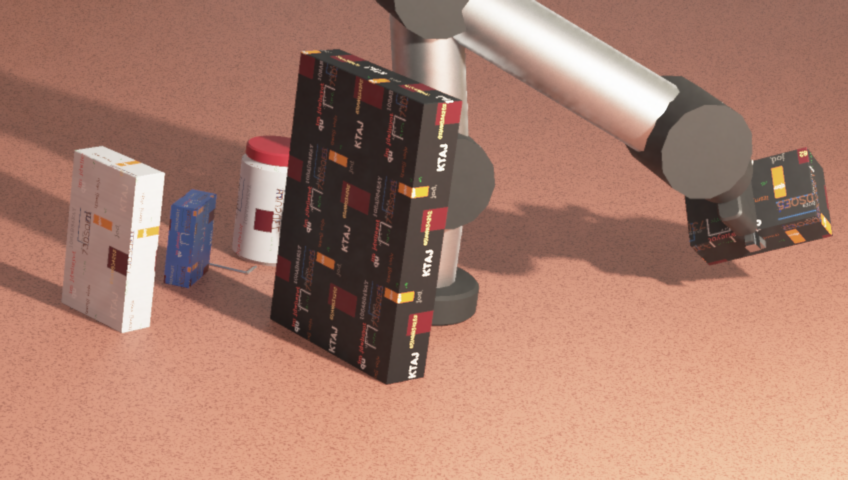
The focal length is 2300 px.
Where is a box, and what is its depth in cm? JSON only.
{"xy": [112, 238], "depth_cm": 233.3}
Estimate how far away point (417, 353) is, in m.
2.319
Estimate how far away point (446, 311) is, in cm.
247.9
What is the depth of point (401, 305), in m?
2.282
